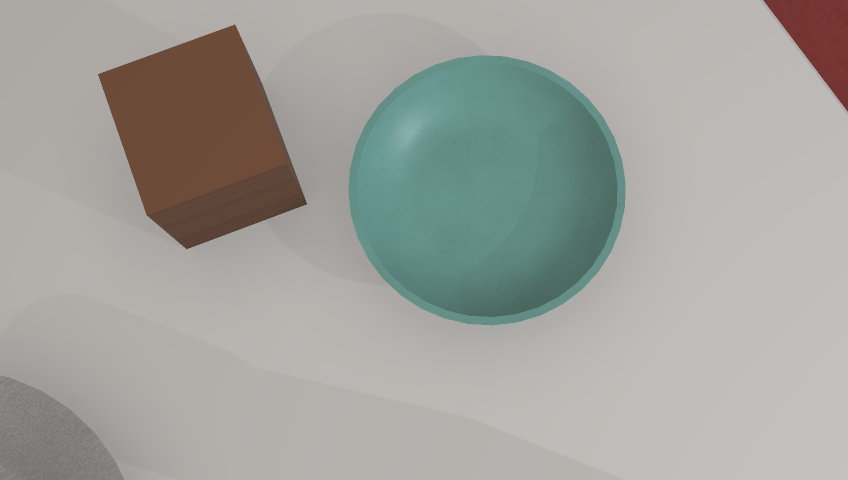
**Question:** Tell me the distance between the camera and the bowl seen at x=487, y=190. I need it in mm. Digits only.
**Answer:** 438

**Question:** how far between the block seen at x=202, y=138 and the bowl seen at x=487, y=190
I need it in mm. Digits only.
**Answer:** 113

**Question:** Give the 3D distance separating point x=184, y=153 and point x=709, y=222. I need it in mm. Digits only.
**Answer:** 198

